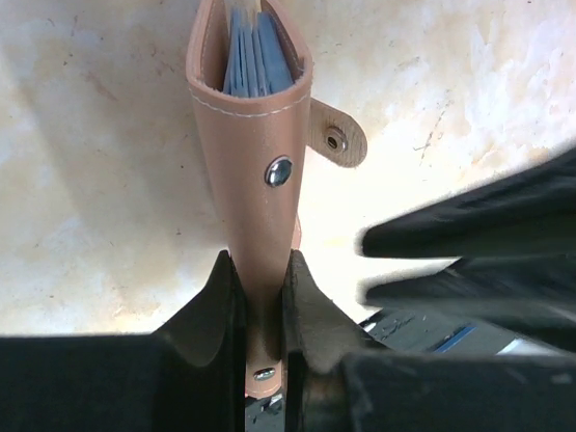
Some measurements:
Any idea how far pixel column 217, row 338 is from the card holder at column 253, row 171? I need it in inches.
approx 1.2 in

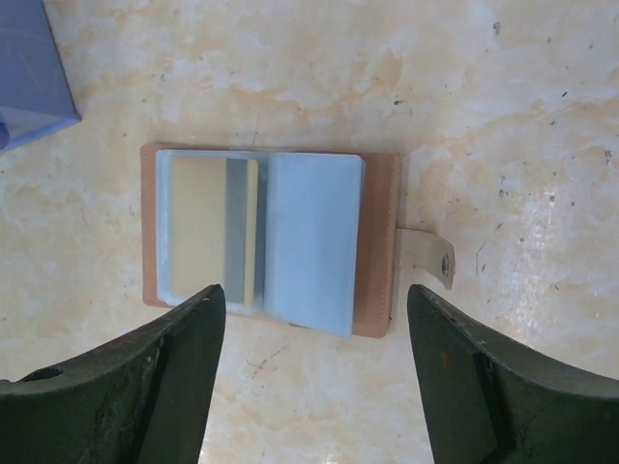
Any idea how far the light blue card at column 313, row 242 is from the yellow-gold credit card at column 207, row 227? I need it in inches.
approx 2.6 in

